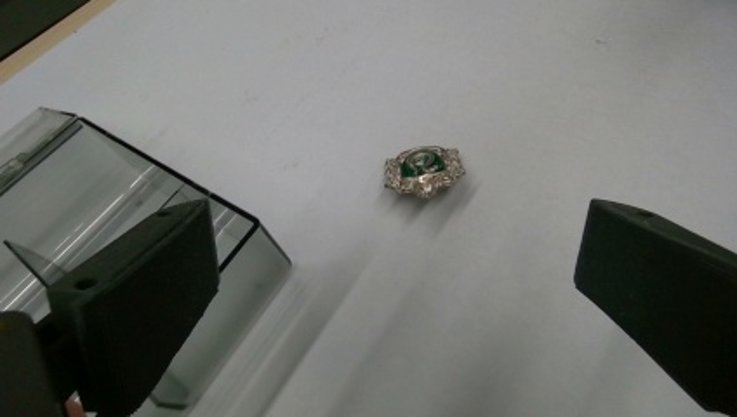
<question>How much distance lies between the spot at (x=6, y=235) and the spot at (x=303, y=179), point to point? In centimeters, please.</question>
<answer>13.8 centimeters</answer>
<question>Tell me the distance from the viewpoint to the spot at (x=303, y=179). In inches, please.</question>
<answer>7.3 inches</answer>
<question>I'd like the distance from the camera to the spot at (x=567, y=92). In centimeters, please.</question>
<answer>18.4 centimeters</answer>
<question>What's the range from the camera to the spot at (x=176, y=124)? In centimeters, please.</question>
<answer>22.7 centimeters</answer>
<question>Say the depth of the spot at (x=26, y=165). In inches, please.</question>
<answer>6.5 inches</answer>
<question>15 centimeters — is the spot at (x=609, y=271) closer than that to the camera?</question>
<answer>yes</answer>
